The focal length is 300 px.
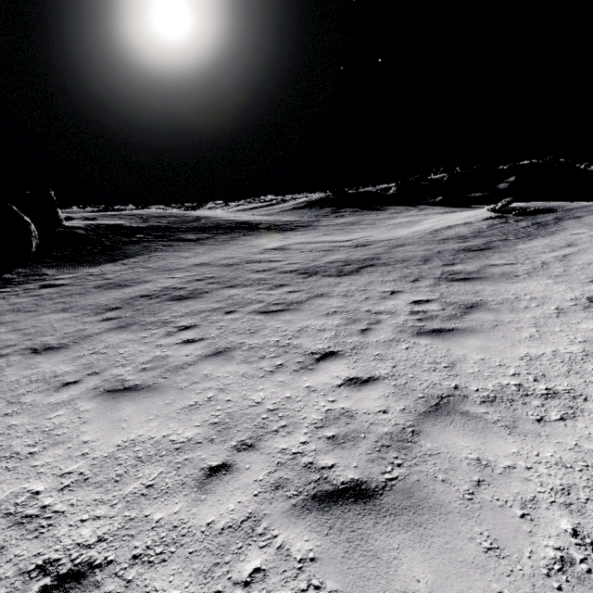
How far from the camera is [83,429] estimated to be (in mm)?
4133

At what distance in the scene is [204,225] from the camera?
2766 centimetres

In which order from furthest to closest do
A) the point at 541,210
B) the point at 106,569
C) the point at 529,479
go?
1. the point at 541,210
2. the point at 529,479
3. the point at 106,569

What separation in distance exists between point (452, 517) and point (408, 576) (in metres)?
0.62

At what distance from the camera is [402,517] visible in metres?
2.45

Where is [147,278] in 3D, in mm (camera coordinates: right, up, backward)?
(-7006, 851, -13969)

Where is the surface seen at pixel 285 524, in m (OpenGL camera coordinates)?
(-0.09, -1.93, -2.50)

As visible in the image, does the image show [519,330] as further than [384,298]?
No

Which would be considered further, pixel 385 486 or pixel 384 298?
pixel 384 298

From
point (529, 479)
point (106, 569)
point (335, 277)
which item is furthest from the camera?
point (335, 277)

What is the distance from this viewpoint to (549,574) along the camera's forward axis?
197 cm

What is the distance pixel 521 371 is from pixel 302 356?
337cm

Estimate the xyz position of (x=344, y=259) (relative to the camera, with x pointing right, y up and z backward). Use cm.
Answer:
(230, 176, -1430)

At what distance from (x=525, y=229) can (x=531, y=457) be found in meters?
14.7

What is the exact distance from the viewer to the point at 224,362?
5.63 meters

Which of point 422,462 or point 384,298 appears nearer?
point 422,462

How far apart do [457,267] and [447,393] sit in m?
7.74

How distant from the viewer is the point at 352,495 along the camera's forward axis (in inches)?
106

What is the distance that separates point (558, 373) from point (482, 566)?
124 inches

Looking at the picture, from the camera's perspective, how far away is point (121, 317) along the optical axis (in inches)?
364

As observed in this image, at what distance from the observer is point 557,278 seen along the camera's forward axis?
785 centimetres

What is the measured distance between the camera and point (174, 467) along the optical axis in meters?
3.26

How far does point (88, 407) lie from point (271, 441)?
10.6 ft
